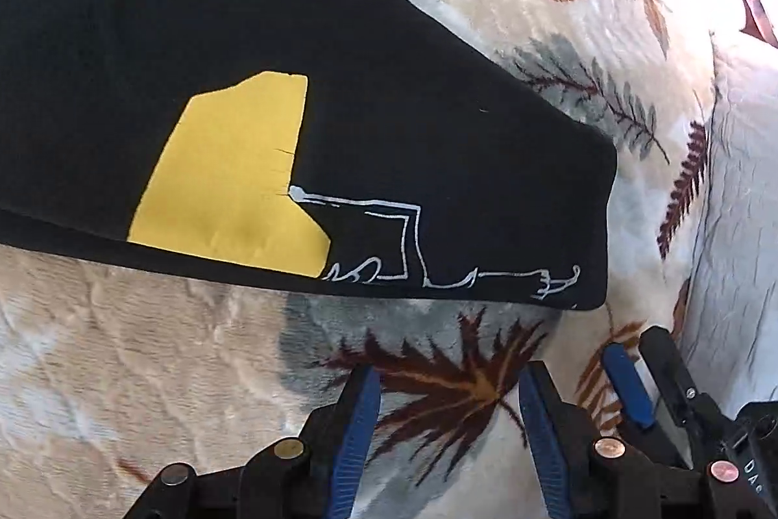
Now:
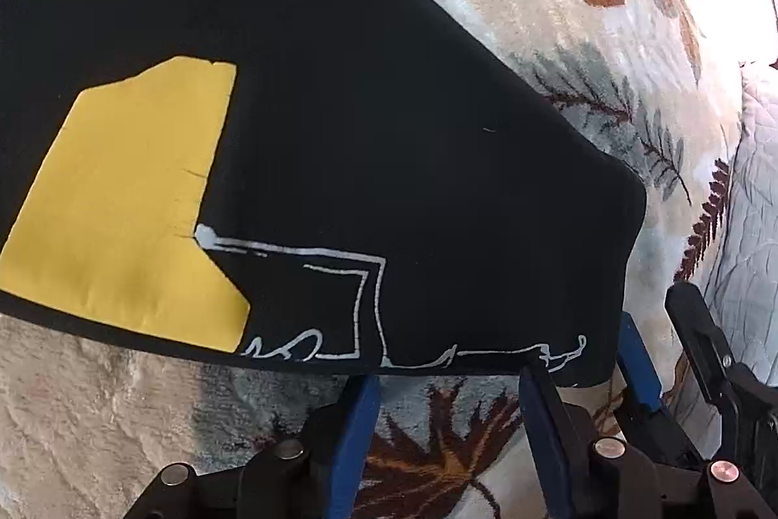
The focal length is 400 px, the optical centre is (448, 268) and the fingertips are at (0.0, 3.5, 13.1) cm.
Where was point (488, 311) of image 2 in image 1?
[494, 246]
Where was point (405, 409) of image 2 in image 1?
[442, 332]
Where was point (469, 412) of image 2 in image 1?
[492, 337]
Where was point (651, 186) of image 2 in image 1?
[626, 147]
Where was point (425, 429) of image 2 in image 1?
[459, 349]
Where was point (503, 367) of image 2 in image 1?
[515, 293]
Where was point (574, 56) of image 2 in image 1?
[547, 46]
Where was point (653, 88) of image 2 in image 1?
[620, 64]
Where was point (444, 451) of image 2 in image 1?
[475, 371]
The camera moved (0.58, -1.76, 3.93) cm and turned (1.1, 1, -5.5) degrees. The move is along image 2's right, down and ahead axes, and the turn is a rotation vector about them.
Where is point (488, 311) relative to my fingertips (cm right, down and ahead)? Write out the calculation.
Same point in image 1: (494, 246)
Lens distortion: small
With the camera's turn undone = (494, 246) rotated by (-1.1, -1, 5.5) degrees = (488, 258)
Shift in y = 258 - 311 = -53 px
Pixels from centre = 258 - 268 = -10 px
Depth = (focal length × move down - pixels from centre × move ahead) / shift = (400 × (-1.76) - (-10) × 3.93) / (-53) = (-704 - (-39.3)) / (-53) = -664.7 / (-53) = 12.5 cm
Right of the camera = (x - centre x) × depth / focal length = (488 - 448) × 12.5 / 400 = 1.2 cm
Down from the camera = (y - centre y) × depth / focal length = (311 - 268) × 12.5 / 400 = 1.3 cm
From the fingertips = (right, down, depth) - fingertips = (1.2, 1.3, 12.5) - (0.0, 3.5, 13.1) = (1.2, -2.2, -0.6) cm
Between the fingers? no
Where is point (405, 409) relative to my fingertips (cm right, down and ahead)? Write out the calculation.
Same point in image 1: (442, 332)
Lens distortion: too large to triangulate
Depth by eye ≈ 12.6 cm
Right of the camera ≈ -1.4 cm
Down from the camera ≈ 4.7 cm
From the fingertips = (right, down, depth) - fingertips = (-1.4, 4.7, 12.6) - (0.0, 3.5, 13.1) = (-1.4, 1.2, -0.5) cm
Between the fingers? maybe
